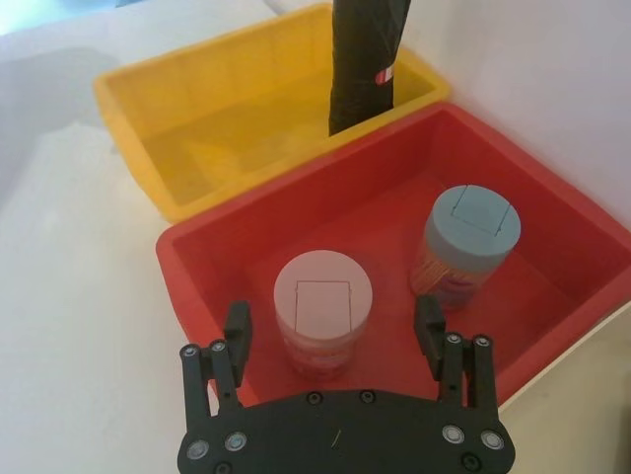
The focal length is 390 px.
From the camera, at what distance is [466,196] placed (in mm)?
223

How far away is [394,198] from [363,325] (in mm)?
160

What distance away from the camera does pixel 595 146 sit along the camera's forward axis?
0.811 ft

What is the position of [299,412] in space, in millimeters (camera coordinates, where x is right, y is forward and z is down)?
(-5, 107, 49)

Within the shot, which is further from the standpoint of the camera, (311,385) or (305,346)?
(311,385)

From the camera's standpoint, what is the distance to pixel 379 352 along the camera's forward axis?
0.847ft

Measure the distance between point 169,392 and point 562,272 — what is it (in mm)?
276

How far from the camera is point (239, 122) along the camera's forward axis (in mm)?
383

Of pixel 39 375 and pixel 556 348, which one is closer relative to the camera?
pixel 556 348

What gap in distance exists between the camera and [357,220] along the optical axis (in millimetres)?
314

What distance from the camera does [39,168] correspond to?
0.35 meters

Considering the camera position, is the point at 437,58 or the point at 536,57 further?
the point at 437,58

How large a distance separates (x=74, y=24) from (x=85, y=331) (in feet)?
1.38

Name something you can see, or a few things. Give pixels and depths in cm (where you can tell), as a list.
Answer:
- blue jar [468, 242]: 20.8 cm
- yellow bin [159, 118]: 36.3 cm
- red bin [582, 297]
- pink jar [322, 311]: 18.7 cm

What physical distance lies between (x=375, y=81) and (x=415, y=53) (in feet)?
0.30

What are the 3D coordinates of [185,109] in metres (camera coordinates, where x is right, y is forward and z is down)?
(-0.127, 0.372, -0.123)

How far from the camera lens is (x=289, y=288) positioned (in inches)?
7.61

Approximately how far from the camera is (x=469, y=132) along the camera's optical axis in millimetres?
282
